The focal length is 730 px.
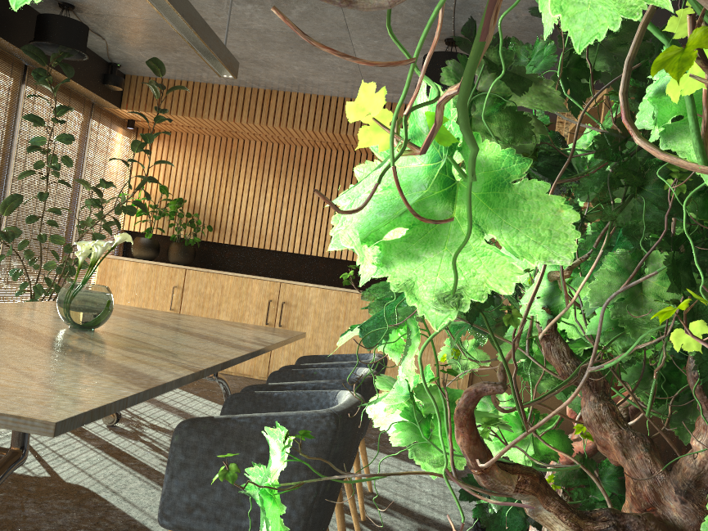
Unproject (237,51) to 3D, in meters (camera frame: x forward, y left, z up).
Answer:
(7.20, 1.16, 2.14)

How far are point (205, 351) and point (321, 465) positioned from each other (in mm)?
1323

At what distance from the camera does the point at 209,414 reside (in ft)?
21.5

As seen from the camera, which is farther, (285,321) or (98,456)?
(285,321)

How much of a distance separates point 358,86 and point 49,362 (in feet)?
19.2

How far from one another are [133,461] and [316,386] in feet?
6.53

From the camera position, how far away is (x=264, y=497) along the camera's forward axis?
773 millimetres

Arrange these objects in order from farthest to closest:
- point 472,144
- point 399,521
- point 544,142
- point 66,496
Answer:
point 399,521, point 66,496, point 544,142, point 472,144

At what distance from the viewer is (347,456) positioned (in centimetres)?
267

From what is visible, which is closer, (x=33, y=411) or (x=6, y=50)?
(x=33, y=411)

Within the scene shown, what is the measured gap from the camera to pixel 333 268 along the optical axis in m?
9.78

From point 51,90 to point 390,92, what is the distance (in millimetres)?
3571

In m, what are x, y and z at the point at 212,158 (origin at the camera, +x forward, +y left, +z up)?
(9.80, 1.93, 1.46)

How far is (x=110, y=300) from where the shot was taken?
384cm

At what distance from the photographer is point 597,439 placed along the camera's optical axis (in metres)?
0.91

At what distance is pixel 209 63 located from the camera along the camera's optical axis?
5534 mm

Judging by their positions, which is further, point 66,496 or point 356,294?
point 356,294

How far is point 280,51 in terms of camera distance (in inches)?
276

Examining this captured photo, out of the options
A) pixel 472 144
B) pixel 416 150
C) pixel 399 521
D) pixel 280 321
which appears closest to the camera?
pixel 472 144

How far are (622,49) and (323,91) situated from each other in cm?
776

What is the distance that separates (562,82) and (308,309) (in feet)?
26.4

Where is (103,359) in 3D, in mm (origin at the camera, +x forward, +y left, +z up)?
(2917, 1018, -383)

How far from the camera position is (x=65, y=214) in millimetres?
8487
